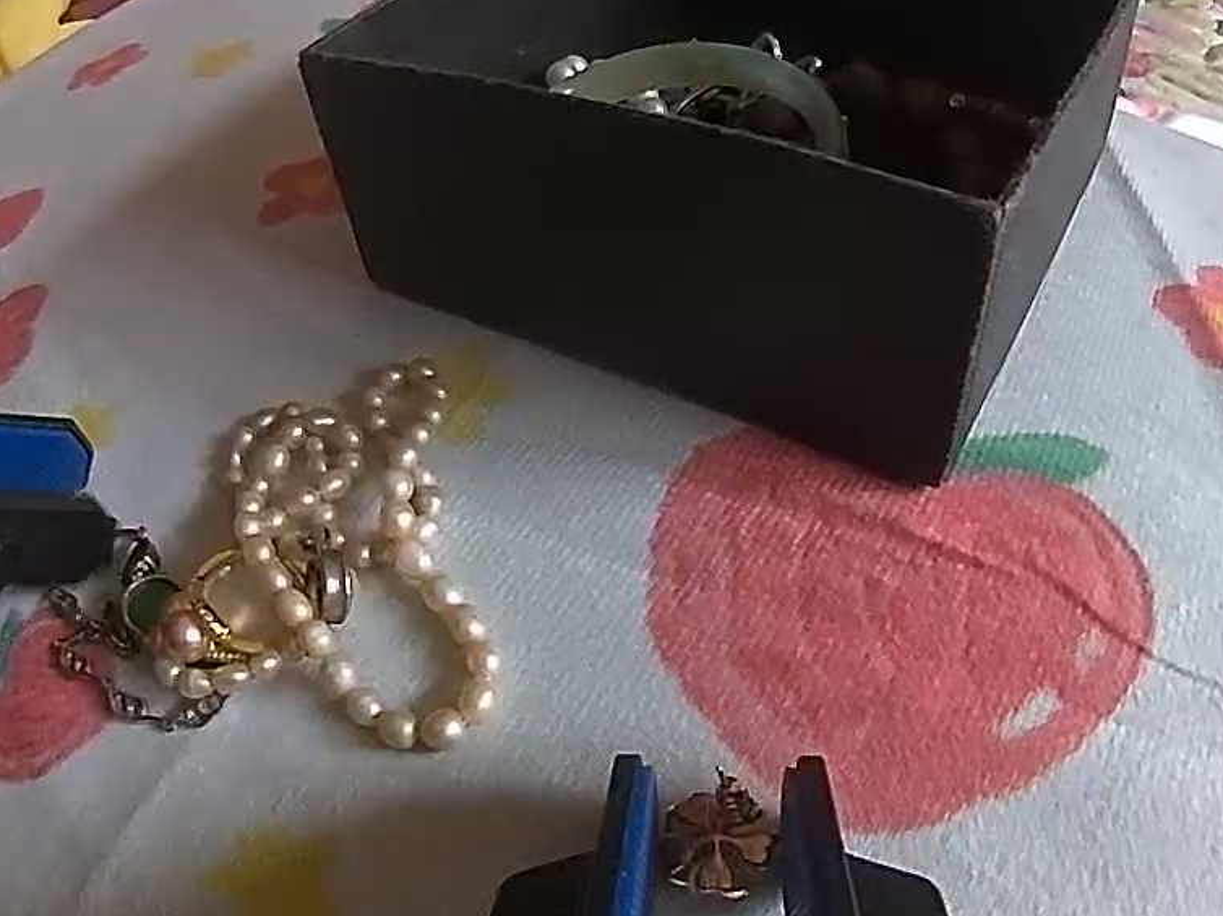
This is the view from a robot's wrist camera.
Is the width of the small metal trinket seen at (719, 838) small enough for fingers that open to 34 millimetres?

yes

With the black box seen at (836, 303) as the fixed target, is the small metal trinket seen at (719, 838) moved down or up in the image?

up

